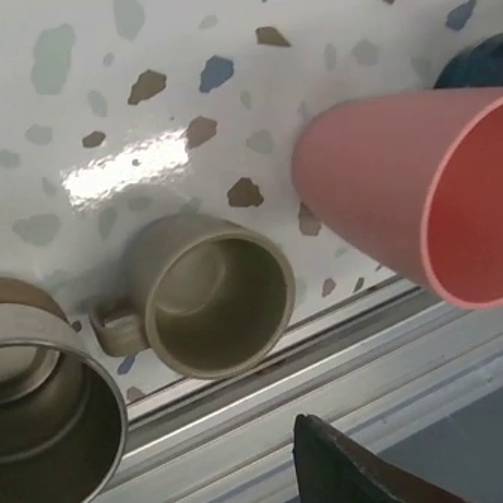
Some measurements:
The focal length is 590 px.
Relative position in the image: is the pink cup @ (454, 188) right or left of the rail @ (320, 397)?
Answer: right
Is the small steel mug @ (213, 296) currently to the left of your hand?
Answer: no
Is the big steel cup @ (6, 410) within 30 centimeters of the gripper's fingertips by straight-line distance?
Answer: yes
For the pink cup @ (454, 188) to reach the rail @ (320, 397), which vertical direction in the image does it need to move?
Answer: down
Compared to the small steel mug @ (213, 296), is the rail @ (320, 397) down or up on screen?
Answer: down
